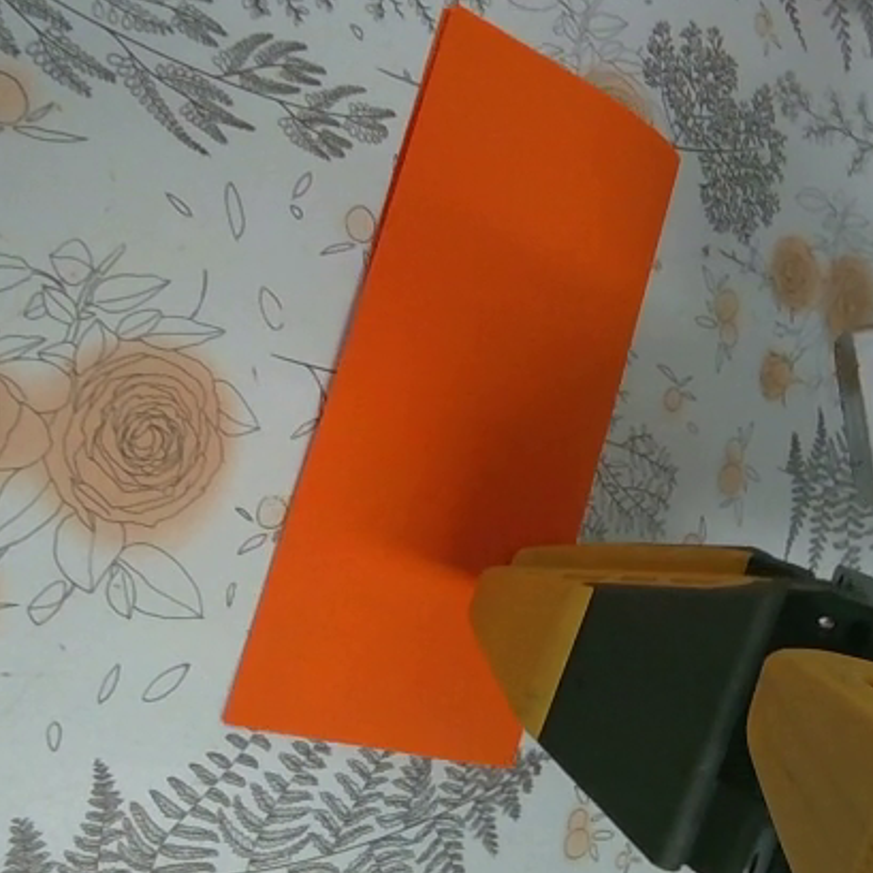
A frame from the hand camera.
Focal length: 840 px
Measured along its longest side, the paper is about 200 mm.
